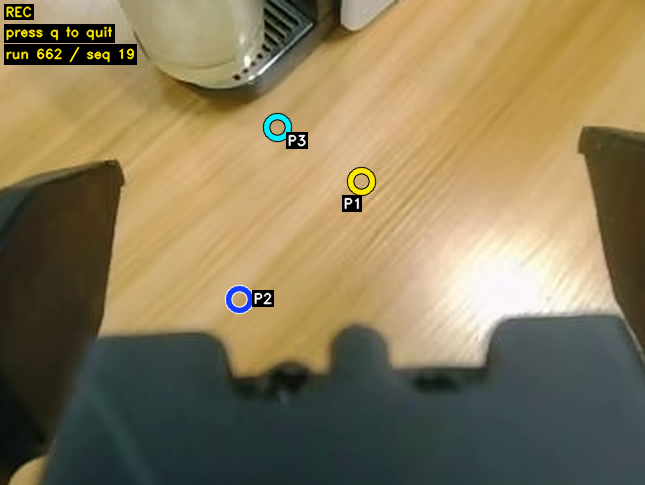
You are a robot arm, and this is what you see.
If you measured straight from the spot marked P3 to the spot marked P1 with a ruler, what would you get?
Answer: 2.3 inches.
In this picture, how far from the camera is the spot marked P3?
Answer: 13.1 inches.
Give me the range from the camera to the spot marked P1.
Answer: 12.8 inches.
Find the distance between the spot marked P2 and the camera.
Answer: 11.9 inches.
